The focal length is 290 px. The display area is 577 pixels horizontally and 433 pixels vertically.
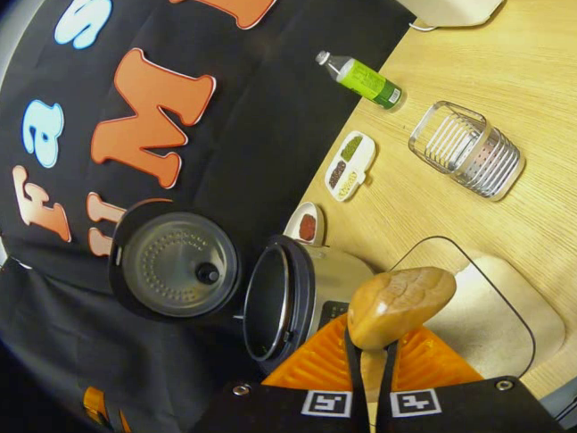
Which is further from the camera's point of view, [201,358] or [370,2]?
[201,358]

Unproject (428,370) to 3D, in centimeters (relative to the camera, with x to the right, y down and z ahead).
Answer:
(4.7, 6.9, 8.4)

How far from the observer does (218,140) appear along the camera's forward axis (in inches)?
31.18

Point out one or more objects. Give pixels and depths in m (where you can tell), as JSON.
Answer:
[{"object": "small dish", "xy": [306, 223], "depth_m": 0.783}, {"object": "pale tray", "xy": [498, 319]}, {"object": "green bottle", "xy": [361, 79], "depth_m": 0.481}, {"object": "wooden spoon", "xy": [399, 303], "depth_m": 0.096}, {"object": "wire chopstick holder", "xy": [465, 149]}, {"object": "divided white dish", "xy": [350, 166], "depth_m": 0.644}]

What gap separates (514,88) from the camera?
0.28 metres

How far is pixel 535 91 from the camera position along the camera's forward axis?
23.9 cm

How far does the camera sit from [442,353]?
0.306ft

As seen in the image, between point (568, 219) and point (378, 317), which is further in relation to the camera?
point (568, 219)

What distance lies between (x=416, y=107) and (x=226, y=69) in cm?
51.6

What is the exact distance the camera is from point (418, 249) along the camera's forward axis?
39.5cm

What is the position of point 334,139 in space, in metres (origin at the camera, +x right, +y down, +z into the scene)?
(0.139, -0.270, 0.848)

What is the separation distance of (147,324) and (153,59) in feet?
3.56

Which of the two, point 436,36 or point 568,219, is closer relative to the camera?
point 568,219

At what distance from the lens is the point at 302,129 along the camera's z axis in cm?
81.0

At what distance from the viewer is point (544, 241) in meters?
0.21

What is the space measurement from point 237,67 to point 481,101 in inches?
24.33

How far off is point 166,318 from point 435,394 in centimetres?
49.5

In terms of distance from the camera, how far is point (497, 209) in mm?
279
